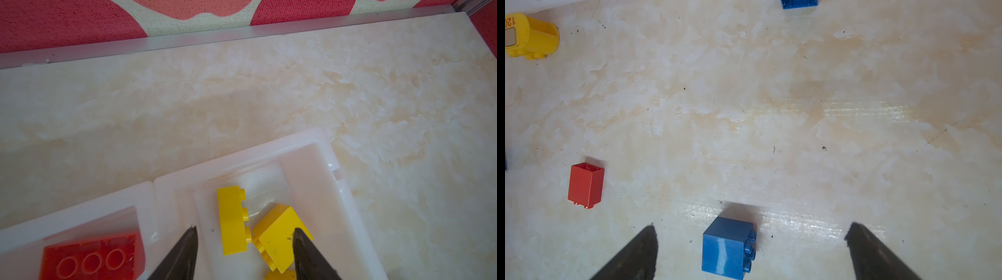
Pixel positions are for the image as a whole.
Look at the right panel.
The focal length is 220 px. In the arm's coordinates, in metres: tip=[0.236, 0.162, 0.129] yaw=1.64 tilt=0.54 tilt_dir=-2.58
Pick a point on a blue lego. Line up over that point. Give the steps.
Blue lego: at (728, 248)
Spot straight below the gripper: (784, 168)
Gap right in the image ≈ -0.045 m
Gap up in the image ≈ -0.059 m
Image right, in the arm's axes = (cos(yaw), sin(yaw)) = (cos(1.64), sin(1.64)) = (-0.069, 0.998)
Image up, in the arm's axes = (-sin(yaw), cos(yaw)) = (-0.998, -0.069)
Move = gap right × image right + gap up × image up = -0.045 × (-0.069, 0.998) + (-0.059) × (-0.998, -0.069) = (0.062, -0.041) m
Goal = tip + move = (0.236, 0.162) + (0.062, -0.041) = (0.298, 0.121) m
Distance to move = √(0.062² + (-0.041)²) = 0.074 m
Lined up before the move (within 0.02 m)? 0.074 ≥ 0.02, so no
